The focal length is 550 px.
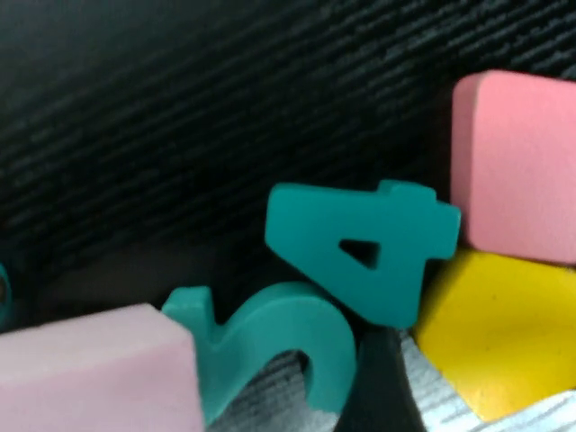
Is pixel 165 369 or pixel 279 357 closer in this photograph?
pixel 165 369

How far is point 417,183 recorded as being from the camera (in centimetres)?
11.1

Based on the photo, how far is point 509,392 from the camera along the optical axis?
10.9cm

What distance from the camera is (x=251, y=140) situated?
0.358 feet

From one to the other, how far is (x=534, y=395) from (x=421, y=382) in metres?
0.023

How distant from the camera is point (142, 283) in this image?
0.367 feet

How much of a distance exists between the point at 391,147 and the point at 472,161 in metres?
0.016

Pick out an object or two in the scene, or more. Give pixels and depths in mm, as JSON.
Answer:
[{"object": "teal curved number", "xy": [271, 342], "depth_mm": 108}, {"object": "pale pink block", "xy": [89, 369], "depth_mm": 85}]

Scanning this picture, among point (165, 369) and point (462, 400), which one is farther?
point (462, 400)

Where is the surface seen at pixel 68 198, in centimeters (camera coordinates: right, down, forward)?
(-4.4, -0.4, 10.9)

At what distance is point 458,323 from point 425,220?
0.071ft

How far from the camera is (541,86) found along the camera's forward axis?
0.100m

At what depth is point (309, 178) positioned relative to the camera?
4.35 inches

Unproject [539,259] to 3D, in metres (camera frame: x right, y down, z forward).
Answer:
(0.047, 0.007, 0.105)

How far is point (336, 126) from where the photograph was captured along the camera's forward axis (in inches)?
4.31

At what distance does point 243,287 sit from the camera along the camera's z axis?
11.3 cm
